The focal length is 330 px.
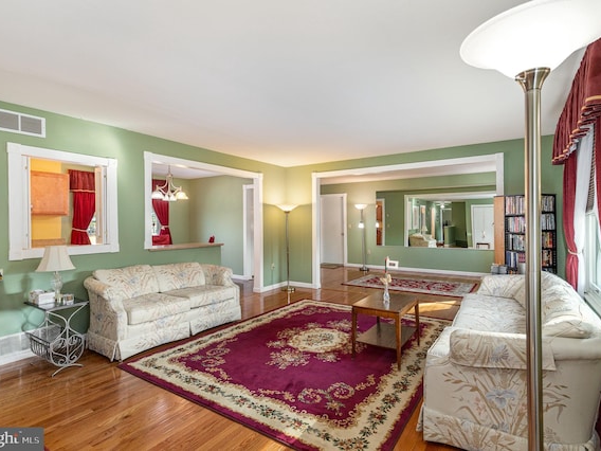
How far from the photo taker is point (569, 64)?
241 centimetres

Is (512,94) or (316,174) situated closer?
(512,94)

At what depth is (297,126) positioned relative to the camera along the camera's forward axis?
13.3 ft

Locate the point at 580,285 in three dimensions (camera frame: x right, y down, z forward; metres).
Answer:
(2.75, 0.59, 3.20)

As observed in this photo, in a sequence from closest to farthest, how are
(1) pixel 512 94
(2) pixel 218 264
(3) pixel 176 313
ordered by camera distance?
(1) pixel 512 94, (3) pixel 176 313, (2) pixel 218 264

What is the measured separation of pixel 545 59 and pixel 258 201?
5535 mm

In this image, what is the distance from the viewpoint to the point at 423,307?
4934 mm

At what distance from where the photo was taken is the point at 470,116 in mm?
3751

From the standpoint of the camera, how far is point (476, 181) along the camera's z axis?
7661mm

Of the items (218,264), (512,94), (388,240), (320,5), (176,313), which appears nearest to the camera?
(320,5)

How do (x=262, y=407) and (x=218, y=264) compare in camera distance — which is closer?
(x=262, y=407)

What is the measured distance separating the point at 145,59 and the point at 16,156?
1974 mm

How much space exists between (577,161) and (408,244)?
558 cm

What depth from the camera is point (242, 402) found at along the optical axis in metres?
2.43

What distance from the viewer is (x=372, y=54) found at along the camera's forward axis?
236 cm

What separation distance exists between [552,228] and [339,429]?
4.08 meters

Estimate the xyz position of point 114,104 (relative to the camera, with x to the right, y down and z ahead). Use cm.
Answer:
(-182, -119, 333)

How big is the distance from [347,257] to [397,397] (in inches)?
282

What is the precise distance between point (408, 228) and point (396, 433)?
704 cm

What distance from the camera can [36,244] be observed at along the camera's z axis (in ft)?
18.5

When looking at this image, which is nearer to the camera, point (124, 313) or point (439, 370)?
point (439, 370)

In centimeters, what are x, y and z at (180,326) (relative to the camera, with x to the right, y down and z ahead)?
(-131, 111, 369)

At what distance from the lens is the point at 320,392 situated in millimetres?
2558
